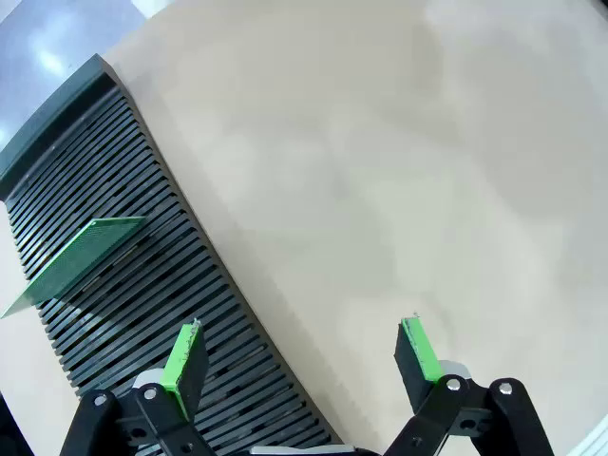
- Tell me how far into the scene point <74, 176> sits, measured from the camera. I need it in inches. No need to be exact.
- 10 in
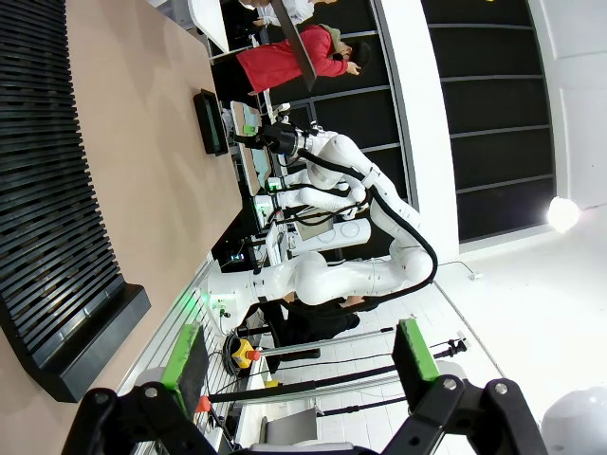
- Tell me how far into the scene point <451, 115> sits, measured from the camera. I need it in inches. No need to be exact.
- 178 in
